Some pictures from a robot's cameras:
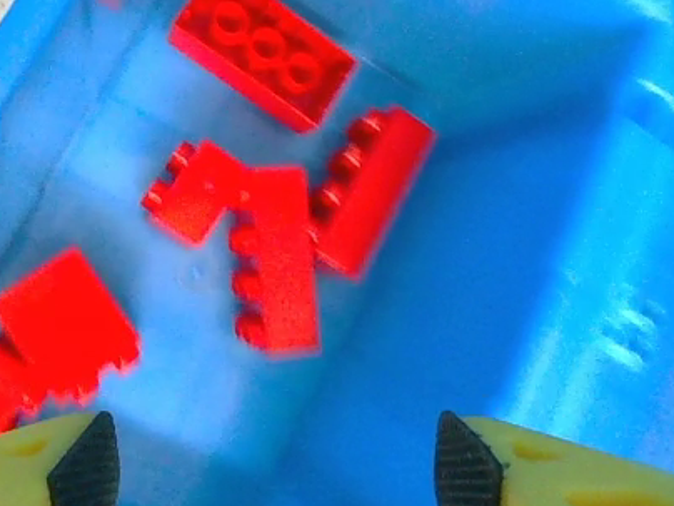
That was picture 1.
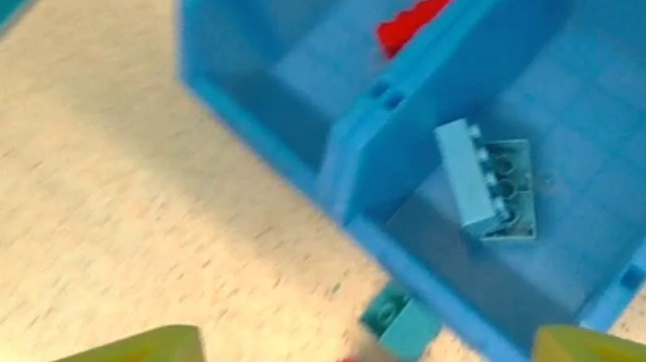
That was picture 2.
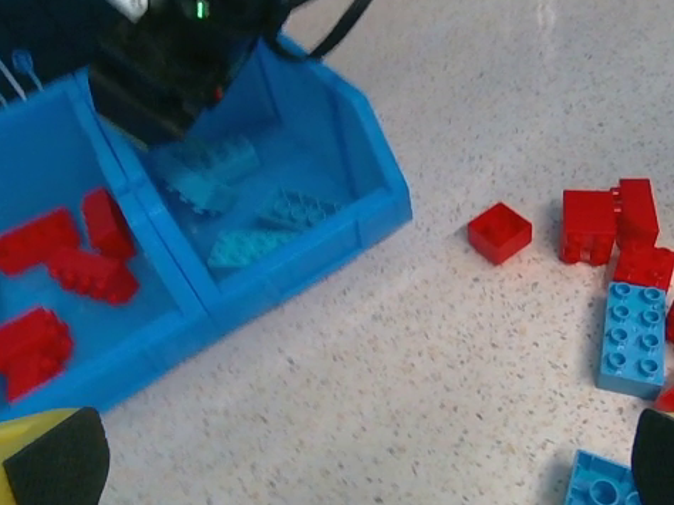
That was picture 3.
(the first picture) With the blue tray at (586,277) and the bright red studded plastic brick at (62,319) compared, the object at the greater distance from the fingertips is the bright red studded plastic brick.
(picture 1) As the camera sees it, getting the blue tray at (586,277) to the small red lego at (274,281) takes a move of 7.8 centimeters to the left, 0.7 centimeters down and 6.0 centimeters forward.
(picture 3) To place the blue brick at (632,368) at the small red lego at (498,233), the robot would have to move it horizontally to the left in the image.
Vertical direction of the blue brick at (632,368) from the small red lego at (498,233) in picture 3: down
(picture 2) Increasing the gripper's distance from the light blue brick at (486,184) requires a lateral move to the left.
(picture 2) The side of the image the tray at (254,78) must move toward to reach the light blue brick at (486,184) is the right.
